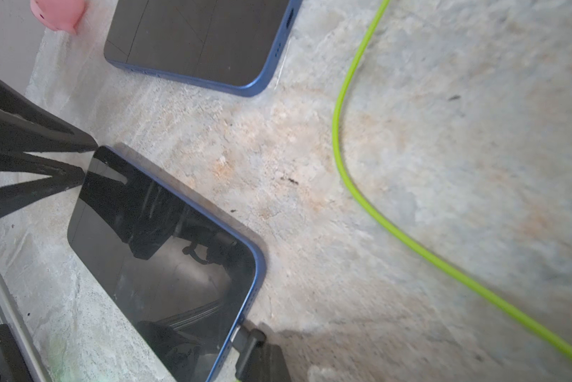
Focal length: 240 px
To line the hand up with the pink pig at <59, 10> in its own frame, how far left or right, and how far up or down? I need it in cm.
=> 18.6 cm left, then 15.0 cm up.
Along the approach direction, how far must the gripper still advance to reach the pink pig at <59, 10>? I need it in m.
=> 0.205 m.
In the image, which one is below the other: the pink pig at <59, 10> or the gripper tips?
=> The gripper tips.
